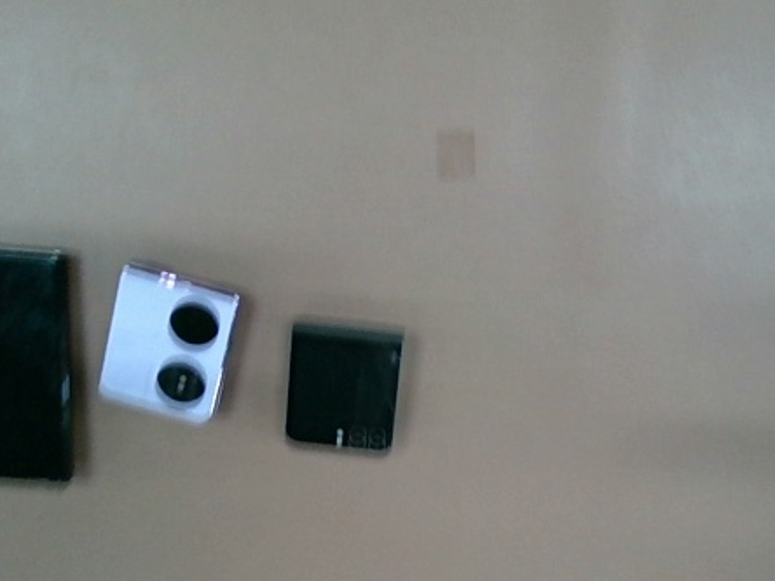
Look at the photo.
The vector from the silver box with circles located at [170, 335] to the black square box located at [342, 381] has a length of 0.112 m.
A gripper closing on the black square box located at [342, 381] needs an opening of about 0.071 m.
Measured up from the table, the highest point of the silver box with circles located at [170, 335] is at 0.018 m.
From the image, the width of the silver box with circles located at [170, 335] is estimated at 0.075 m.
